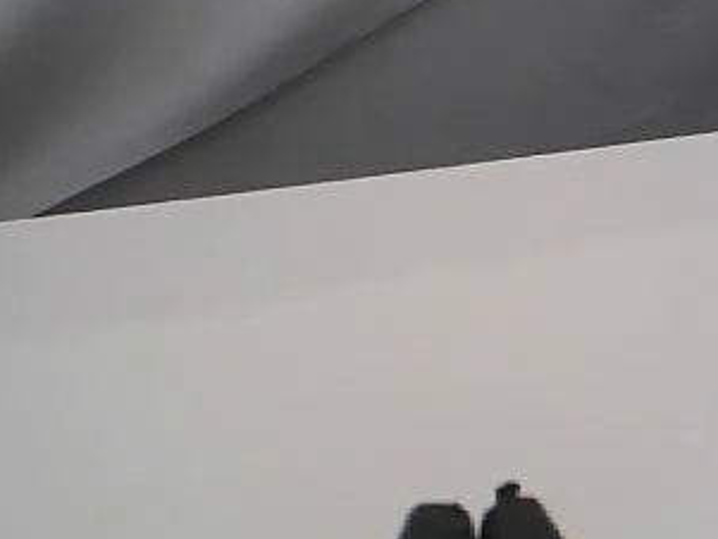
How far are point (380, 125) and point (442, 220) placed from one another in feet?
1.317

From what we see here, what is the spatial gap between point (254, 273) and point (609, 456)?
23.1 centimetres

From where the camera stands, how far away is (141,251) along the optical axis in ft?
2.078

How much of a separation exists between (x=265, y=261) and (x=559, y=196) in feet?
0.551

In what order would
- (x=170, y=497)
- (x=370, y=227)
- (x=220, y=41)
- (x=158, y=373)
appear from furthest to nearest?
(x=220, y=41) > (x=370, y=227) > (x=158, y=373) > (x=170, y=497)

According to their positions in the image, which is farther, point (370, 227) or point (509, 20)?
point (509, 20)

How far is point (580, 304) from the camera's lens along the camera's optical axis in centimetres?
54.4

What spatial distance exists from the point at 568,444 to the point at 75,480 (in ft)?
0.629

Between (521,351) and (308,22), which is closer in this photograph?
(521,351)

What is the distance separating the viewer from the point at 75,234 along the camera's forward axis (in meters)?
0.661

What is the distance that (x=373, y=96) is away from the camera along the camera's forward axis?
100.9 centimetres

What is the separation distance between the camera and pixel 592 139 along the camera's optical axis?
1.078 meters

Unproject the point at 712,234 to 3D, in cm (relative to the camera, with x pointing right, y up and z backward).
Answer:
(18.2, 1.8, -59.4)

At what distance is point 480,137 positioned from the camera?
1.052 m

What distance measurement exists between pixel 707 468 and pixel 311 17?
0.625 meters

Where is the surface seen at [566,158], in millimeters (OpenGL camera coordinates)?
(124, 66, -695)

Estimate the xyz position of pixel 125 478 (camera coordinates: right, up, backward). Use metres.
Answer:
(-0.090, -0.081, -0.462)

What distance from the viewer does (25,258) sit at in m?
0.640

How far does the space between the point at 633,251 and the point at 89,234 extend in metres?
0.294

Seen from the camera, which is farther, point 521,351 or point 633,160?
point 633,160

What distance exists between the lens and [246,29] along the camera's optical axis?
954 mm

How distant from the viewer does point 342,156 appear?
102.9 centimetres

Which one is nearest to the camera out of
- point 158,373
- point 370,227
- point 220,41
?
point 158,373
